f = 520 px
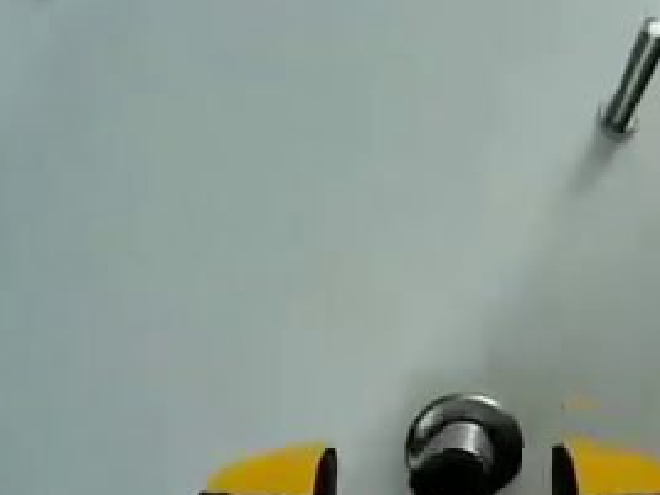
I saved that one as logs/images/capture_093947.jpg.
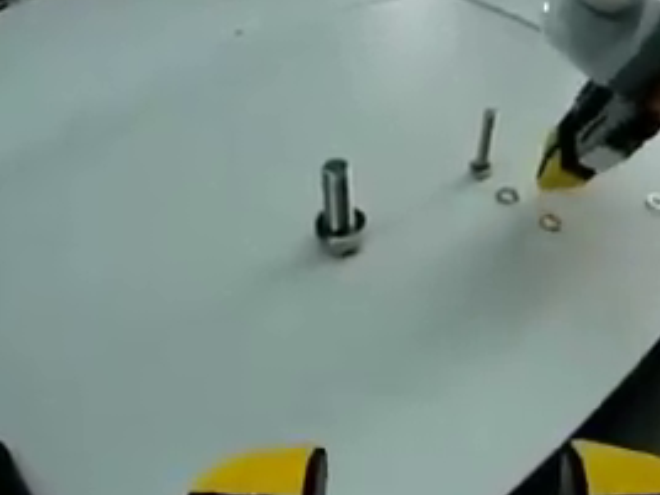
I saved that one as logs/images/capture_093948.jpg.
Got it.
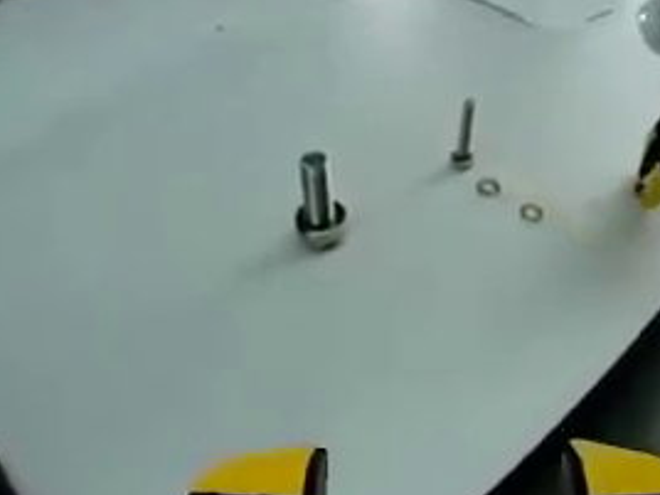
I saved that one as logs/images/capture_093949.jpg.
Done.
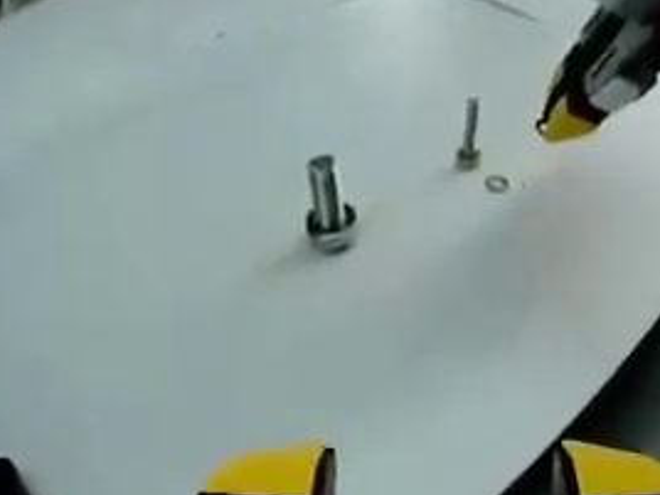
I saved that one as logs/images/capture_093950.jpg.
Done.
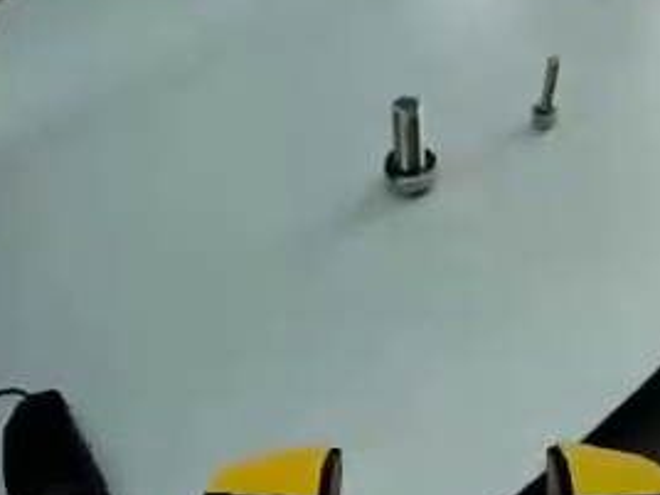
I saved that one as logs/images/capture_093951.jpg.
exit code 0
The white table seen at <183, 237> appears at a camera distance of 37 centimetres.
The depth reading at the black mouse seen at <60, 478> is 25 centimetres.
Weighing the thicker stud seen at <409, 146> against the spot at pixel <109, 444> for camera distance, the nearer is the spot at pixel <109, 444>.
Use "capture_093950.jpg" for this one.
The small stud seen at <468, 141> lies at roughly 40 centimetres from the camera.
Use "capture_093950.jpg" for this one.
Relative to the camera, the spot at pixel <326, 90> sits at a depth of 52 centimetres.
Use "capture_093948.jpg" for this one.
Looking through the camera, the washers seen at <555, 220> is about 38 centimetres away.
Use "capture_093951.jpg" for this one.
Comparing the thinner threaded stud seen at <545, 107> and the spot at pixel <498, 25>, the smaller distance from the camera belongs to the thinner threaded stud seen at <545, 107>.
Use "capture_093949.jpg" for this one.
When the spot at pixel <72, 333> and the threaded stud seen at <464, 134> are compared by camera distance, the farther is the threaded stud seen at <464, 134>.
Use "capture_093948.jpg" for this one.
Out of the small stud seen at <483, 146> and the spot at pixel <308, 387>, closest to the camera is the spot at pixel <308, 387>.
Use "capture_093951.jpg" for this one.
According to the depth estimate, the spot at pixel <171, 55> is 54 centimetres from the camera.
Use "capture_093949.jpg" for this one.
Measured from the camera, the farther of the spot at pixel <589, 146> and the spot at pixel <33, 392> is the spot at pixel <589, 146>.
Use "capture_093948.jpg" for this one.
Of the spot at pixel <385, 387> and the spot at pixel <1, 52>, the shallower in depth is the spot at pixel <385, 387>.
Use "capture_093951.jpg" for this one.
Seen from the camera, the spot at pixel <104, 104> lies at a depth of 50 centimetres.
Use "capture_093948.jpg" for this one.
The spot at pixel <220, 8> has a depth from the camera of 71 centimetres.
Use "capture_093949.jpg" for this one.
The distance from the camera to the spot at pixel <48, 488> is 26 centimetres.
